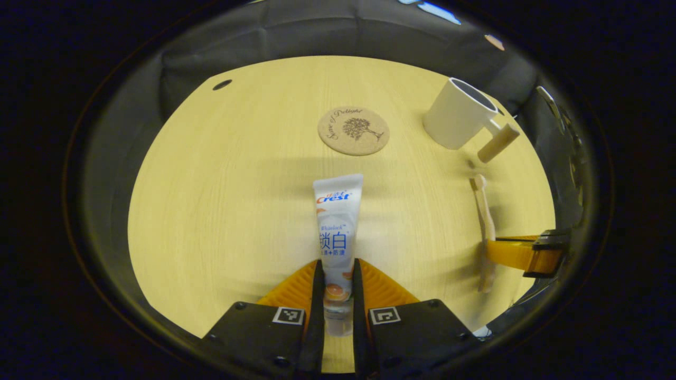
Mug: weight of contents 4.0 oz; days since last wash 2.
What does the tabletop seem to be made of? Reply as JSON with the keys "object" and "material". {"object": "tabletop", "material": "wood or wood-look laminate"}
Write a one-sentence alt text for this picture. Fisheye view of a gripper with orange fingers closing on a white tube above a pale table.
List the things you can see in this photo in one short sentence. There is a tube of Crest, a white mug, a round coaster, a toothbrush, a table and some black and orange gripper parts.
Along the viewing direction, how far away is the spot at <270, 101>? 23.0 cm
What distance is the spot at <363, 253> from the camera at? 15.8 cm
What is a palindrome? A palindrome is a word or phrase that reads the same forwards and backwards, such as "level".
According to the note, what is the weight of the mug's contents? 4.0 oz
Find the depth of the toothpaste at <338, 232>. 11.3 cm
